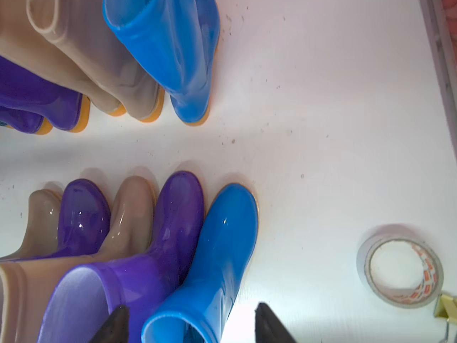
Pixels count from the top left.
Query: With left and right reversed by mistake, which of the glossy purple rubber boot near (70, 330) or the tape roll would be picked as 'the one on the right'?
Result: The glossy purple rubber boot
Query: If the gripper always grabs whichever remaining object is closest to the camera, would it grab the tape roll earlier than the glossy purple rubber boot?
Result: No
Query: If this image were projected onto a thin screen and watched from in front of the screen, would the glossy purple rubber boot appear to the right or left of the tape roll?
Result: Left
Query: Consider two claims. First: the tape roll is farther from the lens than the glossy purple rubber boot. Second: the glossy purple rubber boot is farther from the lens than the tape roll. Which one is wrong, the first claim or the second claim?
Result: The second claim
